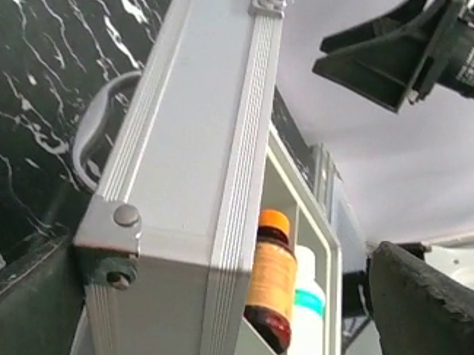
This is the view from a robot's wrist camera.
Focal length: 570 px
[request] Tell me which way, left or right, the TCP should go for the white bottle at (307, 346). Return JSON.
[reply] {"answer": "right"}
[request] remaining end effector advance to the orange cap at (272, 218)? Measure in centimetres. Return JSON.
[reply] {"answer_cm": 15.9}
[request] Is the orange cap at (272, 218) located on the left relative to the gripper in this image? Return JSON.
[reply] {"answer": false}
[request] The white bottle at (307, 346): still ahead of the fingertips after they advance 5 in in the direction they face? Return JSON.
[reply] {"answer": false}
